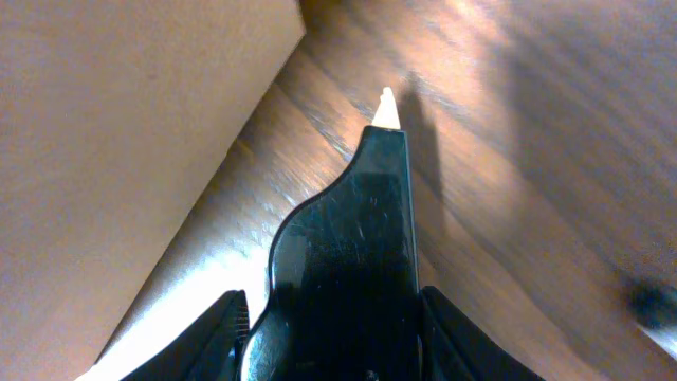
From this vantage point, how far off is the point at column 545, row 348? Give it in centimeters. Its depth is about 11 centimeters.
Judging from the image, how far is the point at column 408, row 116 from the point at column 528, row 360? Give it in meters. Just about 0.09 meters.
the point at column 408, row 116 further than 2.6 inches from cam Yes.
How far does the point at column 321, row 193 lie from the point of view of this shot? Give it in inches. Roughly 3 inches from the viewpoint.
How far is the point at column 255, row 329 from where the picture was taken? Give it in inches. 3 inches, roughly.
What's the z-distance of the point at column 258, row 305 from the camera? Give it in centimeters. The camera is 8 centimeters from the point at column 258, row 305.
